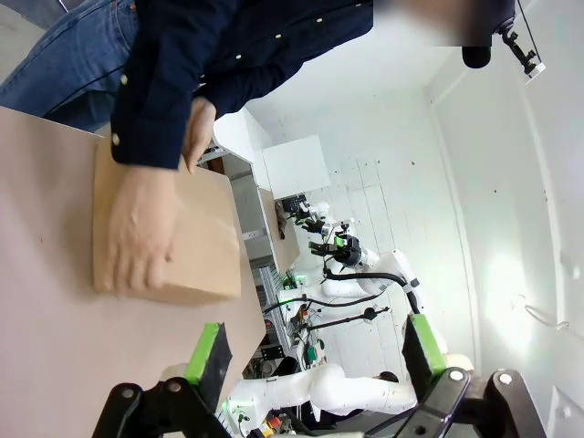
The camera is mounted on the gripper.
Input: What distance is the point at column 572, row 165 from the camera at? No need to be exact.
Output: ~153 centimetres
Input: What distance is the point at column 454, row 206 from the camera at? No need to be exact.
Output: ~306 centimetres
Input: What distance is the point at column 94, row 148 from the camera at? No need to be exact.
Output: ~47 centimetres
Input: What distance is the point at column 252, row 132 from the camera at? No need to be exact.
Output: ~229 centimetres
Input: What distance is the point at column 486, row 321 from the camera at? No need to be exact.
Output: ~296 centimetres
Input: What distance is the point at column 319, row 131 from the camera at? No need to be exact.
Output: ~317 centimetres
